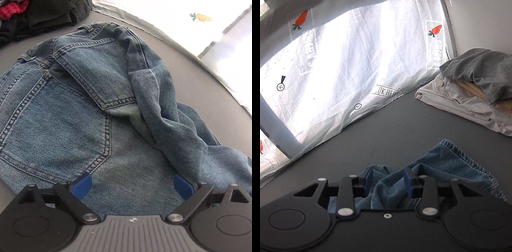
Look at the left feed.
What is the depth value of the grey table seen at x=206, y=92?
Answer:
Roughly 34.5 cm.
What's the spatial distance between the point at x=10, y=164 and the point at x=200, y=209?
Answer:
18.6 cm
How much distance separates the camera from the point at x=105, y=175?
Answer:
Somewhere near 16.6 cm.
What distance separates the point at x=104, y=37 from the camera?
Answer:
I'd say 24.5 cm.
